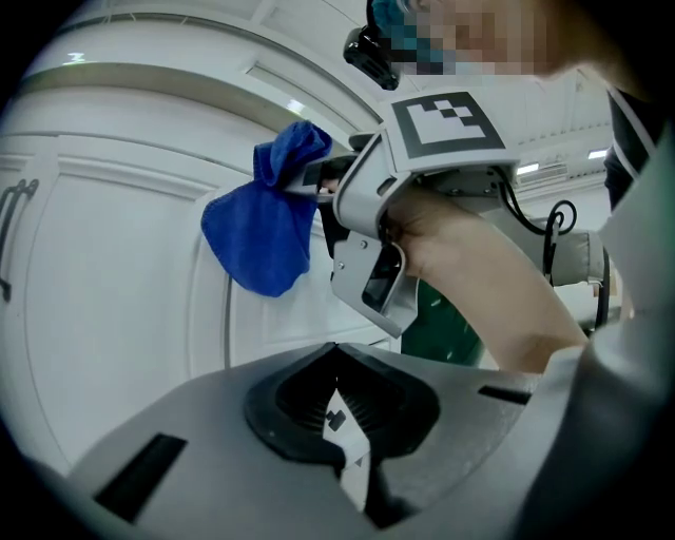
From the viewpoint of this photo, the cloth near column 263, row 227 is 136 millimeters away.
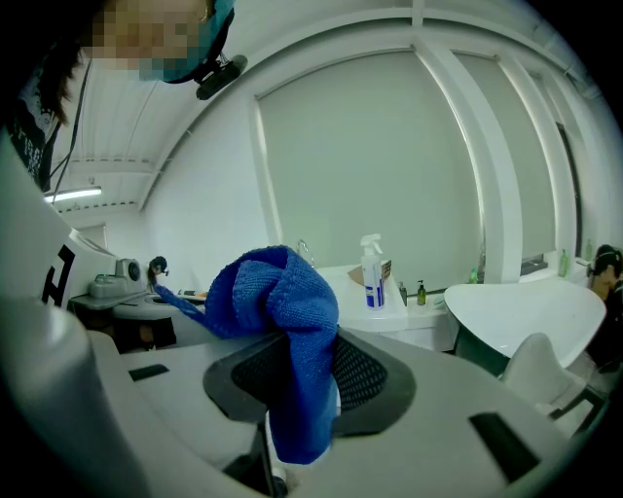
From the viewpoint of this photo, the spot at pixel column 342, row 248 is 1065 millimeters away.
